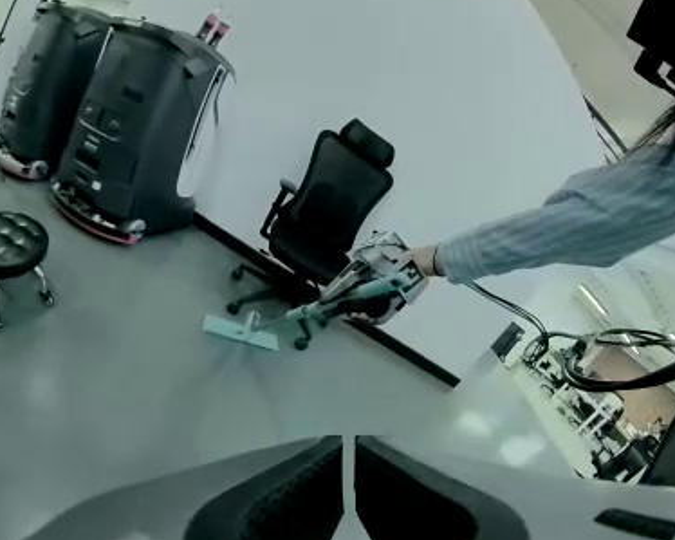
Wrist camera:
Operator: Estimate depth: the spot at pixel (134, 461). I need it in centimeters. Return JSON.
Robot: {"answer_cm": 50.0}
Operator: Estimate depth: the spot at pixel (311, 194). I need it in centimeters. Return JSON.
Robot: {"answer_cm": 157.0}
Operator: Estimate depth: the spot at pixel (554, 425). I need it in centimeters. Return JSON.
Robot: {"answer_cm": 372.5}
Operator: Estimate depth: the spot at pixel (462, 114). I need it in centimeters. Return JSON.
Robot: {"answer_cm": 154.0}
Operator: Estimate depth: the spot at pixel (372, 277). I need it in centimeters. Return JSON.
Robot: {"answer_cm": 47.8}
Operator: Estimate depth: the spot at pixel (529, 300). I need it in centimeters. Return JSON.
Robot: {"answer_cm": 181.5}
